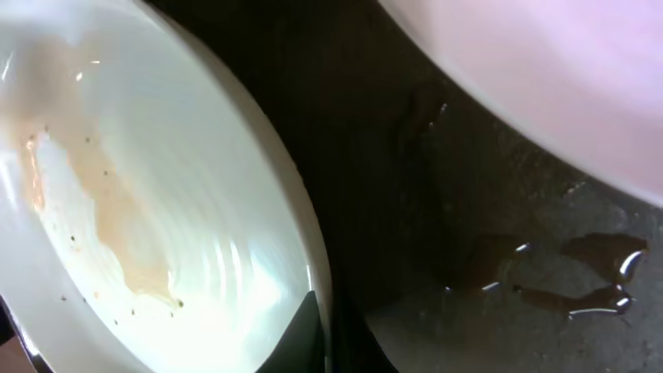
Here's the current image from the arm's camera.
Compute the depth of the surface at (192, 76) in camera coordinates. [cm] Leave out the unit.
10.0
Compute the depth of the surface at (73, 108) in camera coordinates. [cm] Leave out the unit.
12.9
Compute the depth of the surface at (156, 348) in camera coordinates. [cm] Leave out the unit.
15.2
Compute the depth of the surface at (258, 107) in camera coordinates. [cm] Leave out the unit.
9.7
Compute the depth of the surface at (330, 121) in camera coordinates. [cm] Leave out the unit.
8.8
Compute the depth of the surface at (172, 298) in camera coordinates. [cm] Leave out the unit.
13.6
